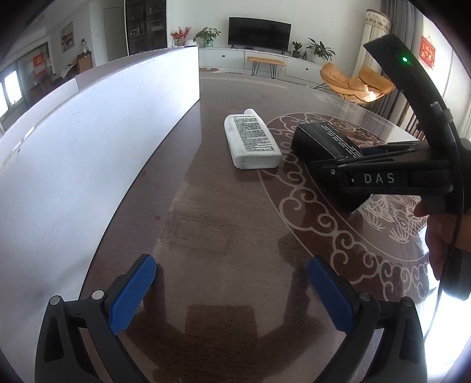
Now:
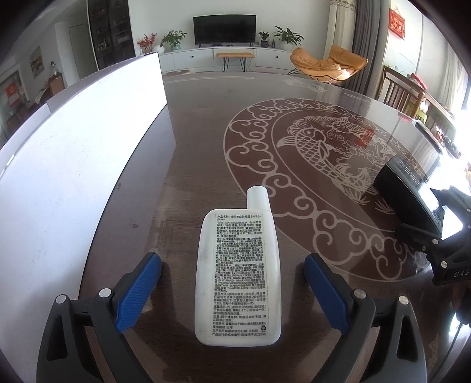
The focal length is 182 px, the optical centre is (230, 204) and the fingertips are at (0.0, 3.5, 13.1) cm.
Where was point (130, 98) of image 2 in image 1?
[167, 86]
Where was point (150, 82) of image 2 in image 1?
[186, 74]
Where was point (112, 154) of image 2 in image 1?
[142, 139]
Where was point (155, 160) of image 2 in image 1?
[181, 153]
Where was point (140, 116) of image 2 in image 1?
[173, 106]
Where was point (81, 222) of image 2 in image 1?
[100, 203]
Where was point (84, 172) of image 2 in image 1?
[112, 151]
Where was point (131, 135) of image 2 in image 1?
[163, 124]
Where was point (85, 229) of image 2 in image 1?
[103, 211]
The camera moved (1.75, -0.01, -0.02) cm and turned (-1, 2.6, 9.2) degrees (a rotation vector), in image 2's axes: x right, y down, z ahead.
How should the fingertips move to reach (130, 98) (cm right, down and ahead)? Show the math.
In image 1: (167, 86)
Lens distortion: too large to triangulate
Depth ≈ 17.0 cm
Right of the camera ≈ -12.3 cm
Down from the camera ≈ -13.1 cm
Offset = (right, down, depth) - fingertips = (-12.3, -13.1, 17.0) - (0.0, 3.5, 13.1) = (-12.3, -16.6, 3.9) cm
Would closing now pinch that exact spot? no
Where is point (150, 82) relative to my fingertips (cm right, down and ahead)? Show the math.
In image 1: (186, 74)
Lens distortion: too large to triangulate
Depth ≈ 21.0 cm
Right of the camera ≈ -12.2 cm
Down from the camera ≈ -18.6 cm
Offset = (right, down, depth) - fingertips = (-12.2, -18.6, 21.0) - (0.0, 3.5, 13.1) = (-12.2, -22.1, 7.9) cm
Would closing now pinch that exact spot? no
